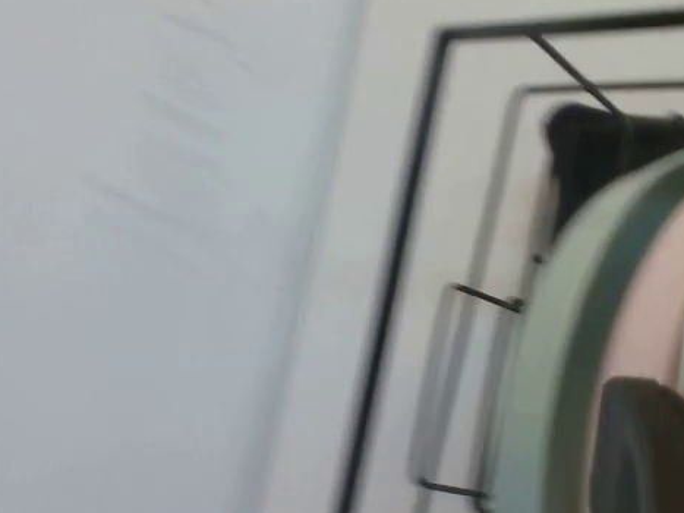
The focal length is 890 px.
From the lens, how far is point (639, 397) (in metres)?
0.104

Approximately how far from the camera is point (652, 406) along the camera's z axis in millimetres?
101

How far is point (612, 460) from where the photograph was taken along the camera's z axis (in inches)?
4.07

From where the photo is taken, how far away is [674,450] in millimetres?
90
